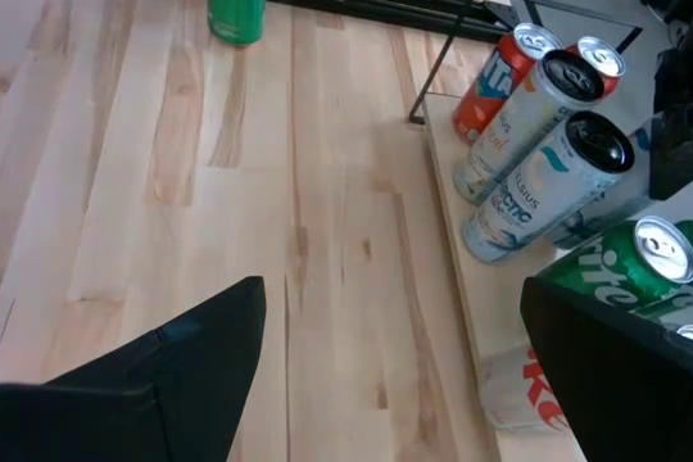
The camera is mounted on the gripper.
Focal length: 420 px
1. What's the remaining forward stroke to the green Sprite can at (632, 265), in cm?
17.3 centimetres
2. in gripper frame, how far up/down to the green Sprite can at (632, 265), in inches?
down 2.9 inches
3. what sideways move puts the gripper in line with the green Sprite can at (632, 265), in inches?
right 7.1 inches
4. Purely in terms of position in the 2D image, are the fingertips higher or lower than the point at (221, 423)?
higher
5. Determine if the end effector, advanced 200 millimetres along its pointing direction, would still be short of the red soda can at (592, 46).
yes
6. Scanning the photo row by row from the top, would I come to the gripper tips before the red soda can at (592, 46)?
no
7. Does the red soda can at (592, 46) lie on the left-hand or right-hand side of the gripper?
right
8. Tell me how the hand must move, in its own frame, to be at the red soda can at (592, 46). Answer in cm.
right 21.5 centimetres / up 8.0 centimetres / forward 35.4 centimetres
